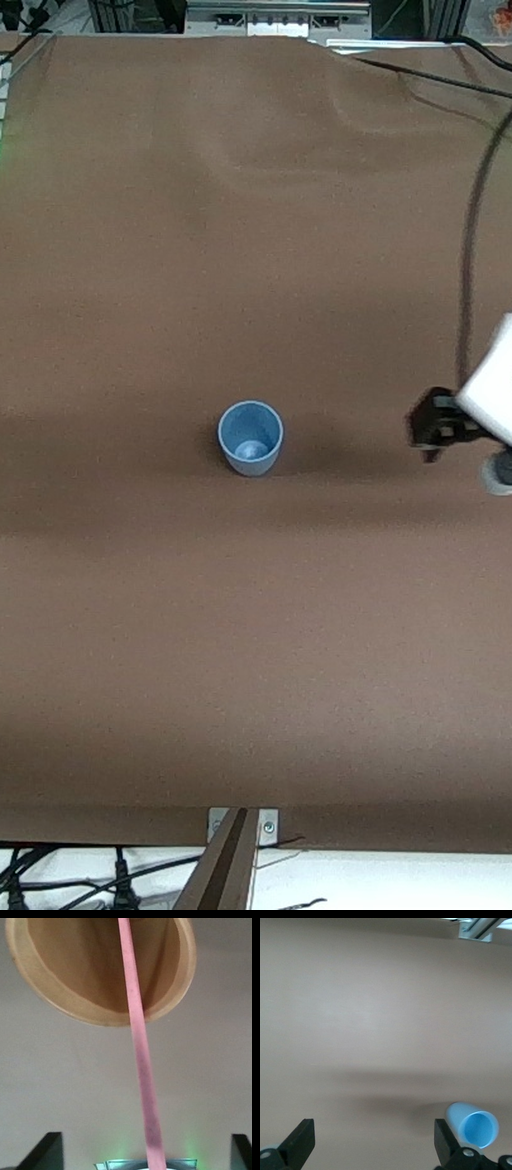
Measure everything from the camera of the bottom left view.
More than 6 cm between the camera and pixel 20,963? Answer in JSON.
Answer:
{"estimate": true}
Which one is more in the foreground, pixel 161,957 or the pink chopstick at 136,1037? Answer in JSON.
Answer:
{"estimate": "pink chopstick at 136,1037"}
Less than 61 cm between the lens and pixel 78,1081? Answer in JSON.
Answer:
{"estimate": true}
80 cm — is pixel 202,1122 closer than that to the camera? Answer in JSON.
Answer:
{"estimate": true}
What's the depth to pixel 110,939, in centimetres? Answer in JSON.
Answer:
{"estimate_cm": 21.7}
